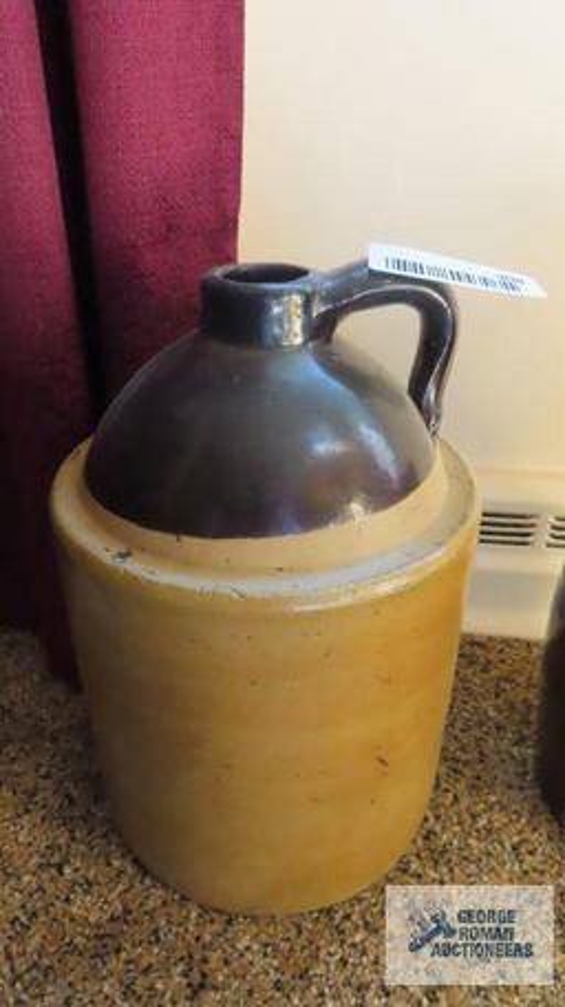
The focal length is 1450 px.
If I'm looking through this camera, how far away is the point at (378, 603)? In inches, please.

24.1

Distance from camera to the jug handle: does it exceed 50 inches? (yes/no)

No

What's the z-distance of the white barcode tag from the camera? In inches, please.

25.1

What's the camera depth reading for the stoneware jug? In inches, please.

23.7

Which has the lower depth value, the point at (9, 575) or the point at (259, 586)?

point at (259, 586)

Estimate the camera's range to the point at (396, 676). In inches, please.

25.3

